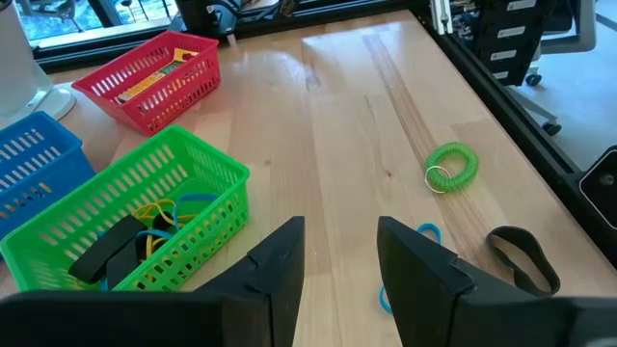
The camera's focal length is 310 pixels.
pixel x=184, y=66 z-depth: 14.9 in
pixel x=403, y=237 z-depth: 3.4 in
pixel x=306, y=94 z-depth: 15.6 in
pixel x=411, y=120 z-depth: 13.3 in
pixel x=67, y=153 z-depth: 11.2 in
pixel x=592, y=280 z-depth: 8.2 in
